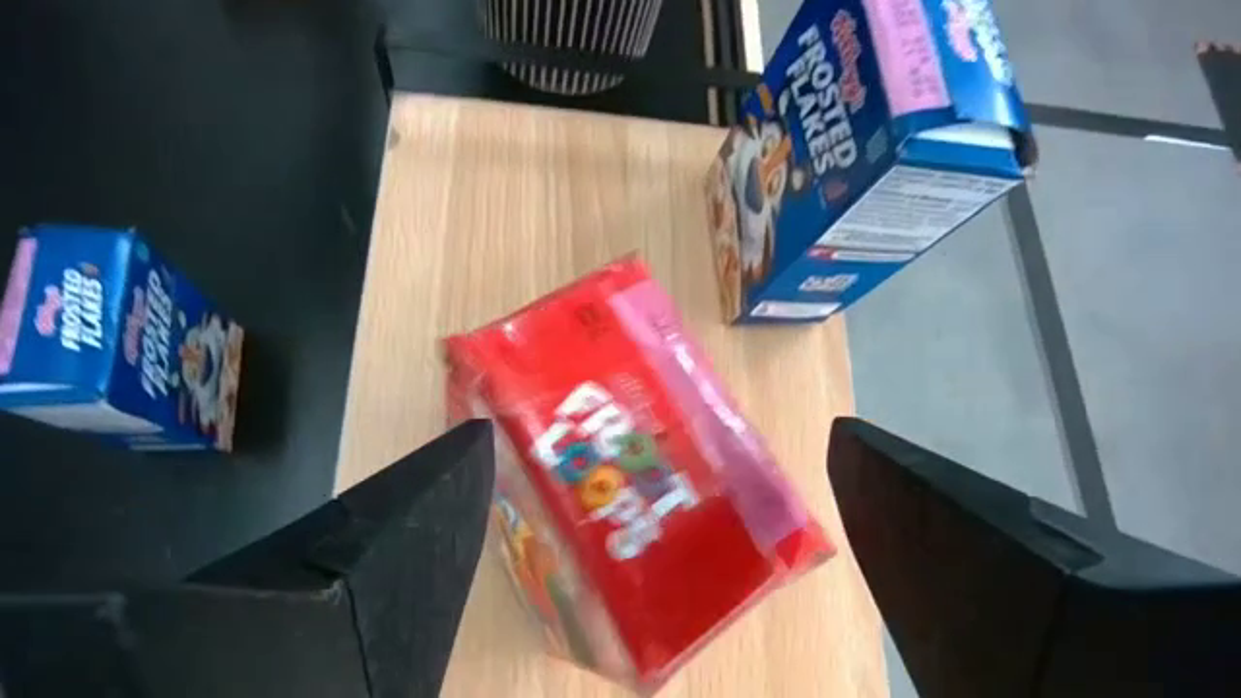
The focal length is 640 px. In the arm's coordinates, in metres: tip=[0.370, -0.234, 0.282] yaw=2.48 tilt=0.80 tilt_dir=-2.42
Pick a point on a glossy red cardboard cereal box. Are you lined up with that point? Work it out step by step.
Glossy red cardboard cereal box: pixel (652, 522)
Where the gripper would land if lowered vertically: (672, 471)
Offset right in the image ≈ -0.003 m
Offset up in the image ≈ -0.009 m
Image right, in the arm's axes = (cos(yaw), sin(yaw)) = (cos(2.48), sin(2.48)) = (-0.789, 0.614)
Image up, in the arm's axes = (-sin(yaw), cos(yaw)) = (-0.614, -0.789)
Move = offset right × image right + offset up × image up = -0.003 × (-0.789, 0.614) + (-0.009) × (-0.614, -0.789) = (0.008, 0.005) m
Target = tip + move = (0.370, -0.234) + (0.008, 0.005) = (0.378, -0.229) m
Length of the move = √(0.008² + 0.005²) = 0.009 m
Lined up (within 0.02 m)? 0.009 < 0.02, so yes
